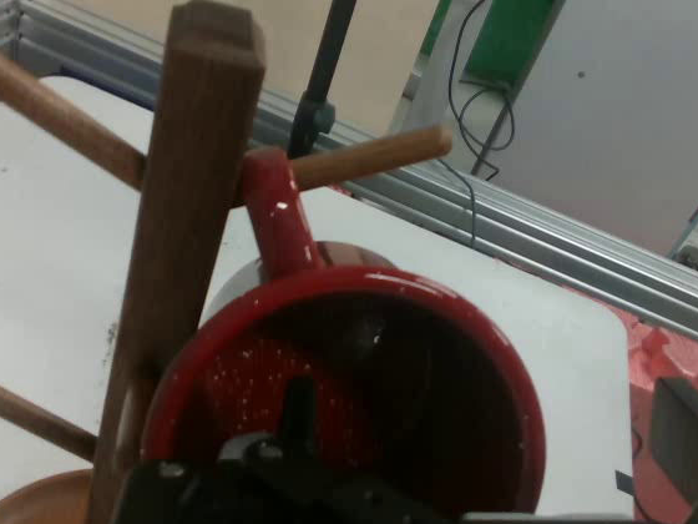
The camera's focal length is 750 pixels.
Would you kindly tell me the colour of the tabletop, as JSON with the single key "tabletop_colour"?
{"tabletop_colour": "white"}
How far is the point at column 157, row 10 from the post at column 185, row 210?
About 83.7 cm.
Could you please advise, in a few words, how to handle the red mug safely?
Grip it gently and avoid knocking it
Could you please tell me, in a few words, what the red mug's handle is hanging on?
A wooden peg
